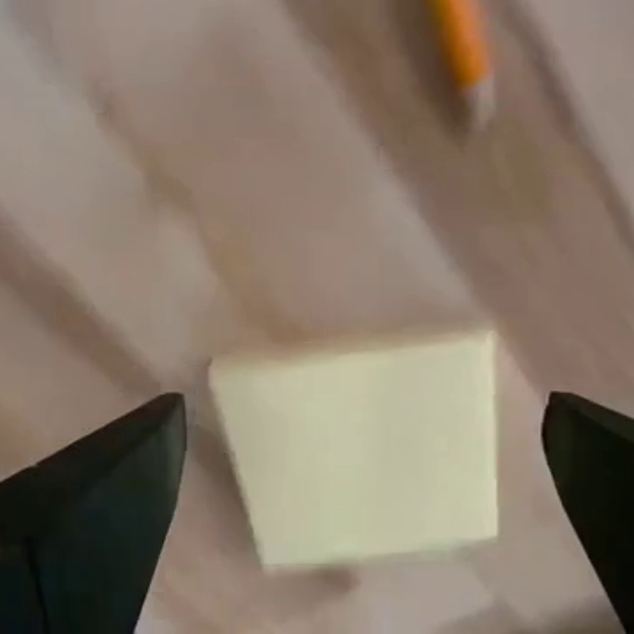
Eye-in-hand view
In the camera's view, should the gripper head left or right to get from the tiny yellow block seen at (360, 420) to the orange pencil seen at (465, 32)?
Right.
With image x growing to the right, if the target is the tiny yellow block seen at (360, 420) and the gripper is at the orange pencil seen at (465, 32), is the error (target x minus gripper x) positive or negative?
Negative.
